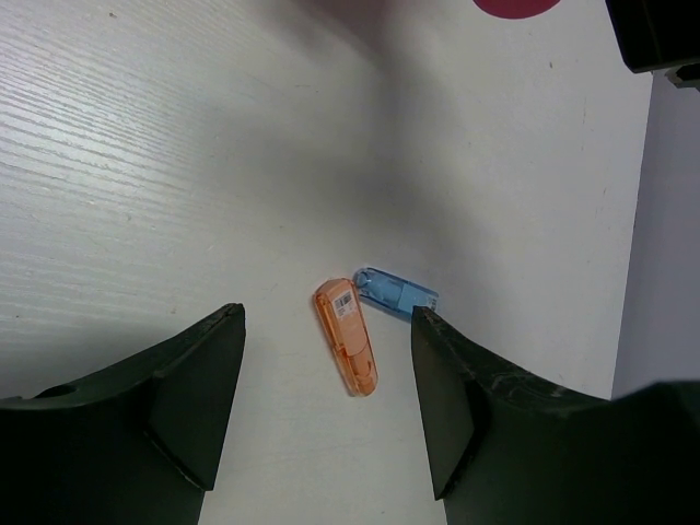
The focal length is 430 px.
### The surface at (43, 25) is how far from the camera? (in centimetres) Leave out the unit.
16.6

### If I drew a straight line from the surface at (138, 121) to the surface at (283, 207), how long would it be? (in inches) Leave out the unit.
3.4

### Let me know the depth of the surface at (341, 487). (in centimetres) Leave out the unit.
29.6

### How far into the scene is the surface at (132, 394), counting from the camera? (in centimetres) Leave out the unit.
7.4

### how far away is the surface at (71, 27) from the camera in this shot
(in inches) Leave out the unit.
6.8

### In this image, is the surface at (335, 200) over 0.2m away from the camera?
Yes.

